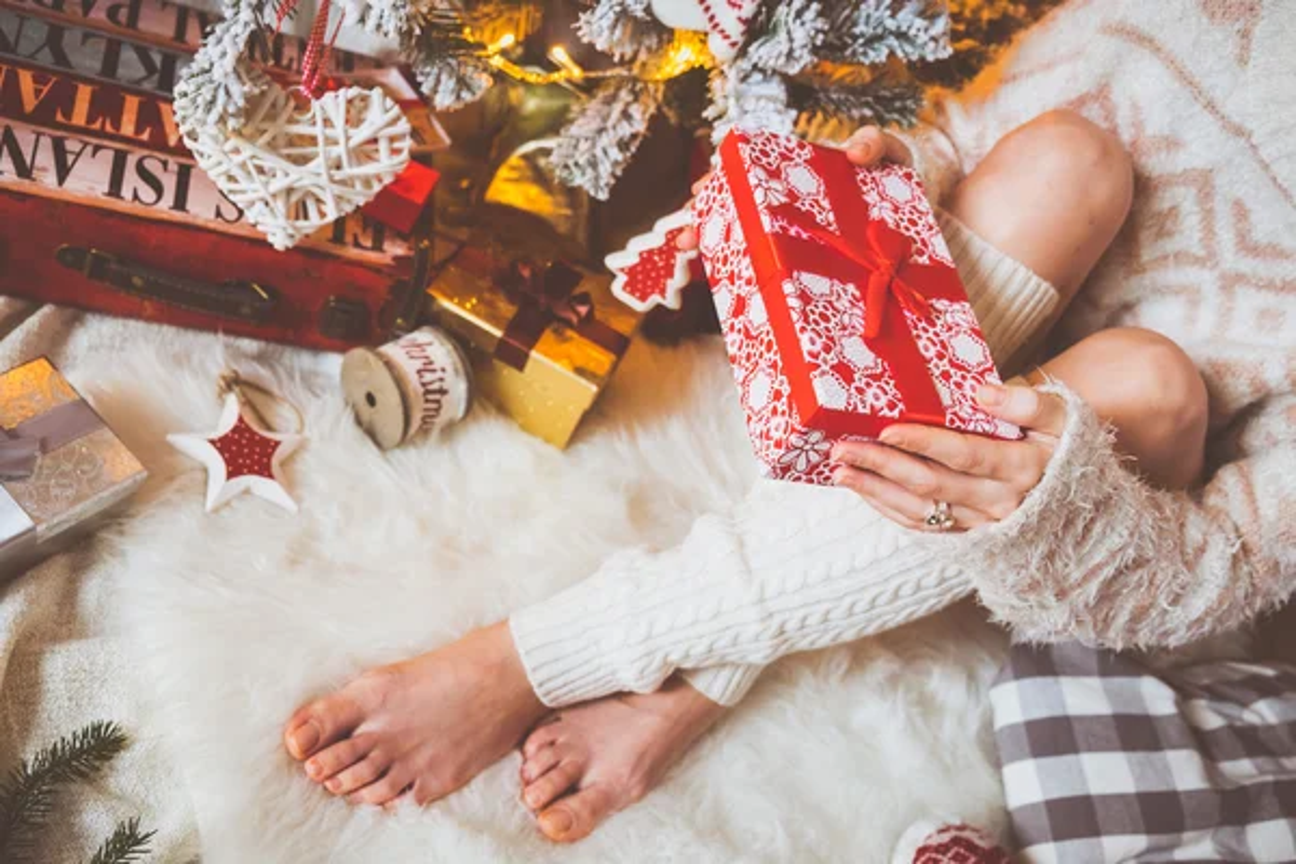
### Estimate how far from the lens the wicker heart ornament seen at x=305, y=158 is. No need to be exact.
98 cm

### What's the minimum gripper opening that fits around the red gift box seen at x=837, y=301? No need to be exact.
14 cm

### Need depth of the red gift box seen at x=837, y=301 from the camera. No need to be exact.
85 cm

